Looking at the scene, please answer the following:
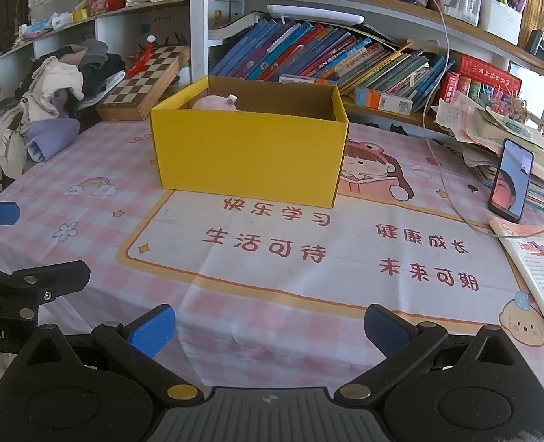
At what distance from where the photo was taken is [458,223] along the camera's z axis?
0.384 meters

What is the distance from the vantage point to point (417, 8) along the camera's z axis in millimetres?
480

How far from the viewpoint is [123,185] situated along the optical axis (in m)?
0.406

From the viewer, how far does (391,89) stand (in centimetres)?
68.0

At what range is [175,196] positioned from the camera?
15.24 inches

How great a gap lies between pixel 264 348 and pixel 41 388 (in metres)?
0.210

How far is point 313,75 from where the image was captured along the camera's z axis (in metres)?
0.712

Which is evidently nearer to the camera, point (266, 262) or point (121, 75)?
point (266, 262)

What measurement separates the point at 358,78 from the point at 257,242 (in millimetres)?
591

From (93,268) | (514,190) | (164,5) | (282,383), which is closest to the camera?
(282,383)

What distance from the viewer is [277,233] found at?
340 millimetres

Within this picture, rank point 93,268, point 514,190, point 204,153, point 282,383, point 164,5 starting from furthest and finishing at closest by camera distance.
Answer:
point 164,5 → point 514,190 → point 204,153 → point 93,268 → point 282,383

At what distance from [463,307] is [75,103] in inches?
33.22

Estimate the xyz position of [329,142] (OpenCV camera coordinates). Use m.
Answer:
(0.066, -0.090, 0.325)

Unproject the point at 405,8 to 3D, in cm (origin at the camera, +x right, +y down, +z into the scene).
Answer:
(30.5, -49.2, 49.3)

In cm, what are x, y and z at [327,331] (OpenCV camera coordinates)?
(4.9, 9.7, 24.3)

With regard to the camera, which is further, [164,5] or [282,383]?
[164,5]

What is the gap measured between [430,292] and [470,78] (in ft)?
2.293

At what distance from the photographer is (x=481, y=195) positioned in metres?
0.462

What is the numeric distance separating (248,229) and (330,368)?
0.180 meters

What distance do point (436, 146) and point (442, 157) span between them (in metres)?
0.062

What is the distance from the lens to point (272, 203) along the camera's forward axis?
1.265 feet

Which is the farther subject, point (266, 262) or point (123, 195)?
point (123, 195)
